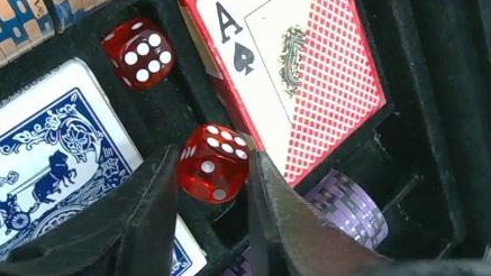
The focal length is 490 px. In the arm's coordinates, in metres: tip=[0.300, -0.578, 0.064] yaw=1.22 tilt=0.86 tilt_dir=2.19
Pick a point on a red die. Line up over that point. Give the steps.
Red die: at (212, 159)
Going straight down, the gripper lands at: (213, 157)
Gap right in the picture: about -0.003 m
Gap up in the picture: about 0.001 m
Picture right, in the arm's axes = (cos(yaw), sin(yaw)) = (cos(1.22), sin(1.22)) = (0.344, 0.939)
Picture up, in the arm's axes = (-sin(yaw), cos(yaw)) = (-0.939, 0.344)
Move = gap right * picture right + gap up * picture up = -0.003 * (0.344, 0.939) + 0.001 * (-0.939, 0.344) = (-0.002, -0.002) m
Target = tip + move = (0.300, -0.578) + (-0.002, -0.002) = (0.298, -0.580) m
Length of the move = sqrt((-0.002)^2 + (-0.002)^2) = 0.003 m
Lined up before the move (within 0.02 m)? 0.003 < 0.02, so yes
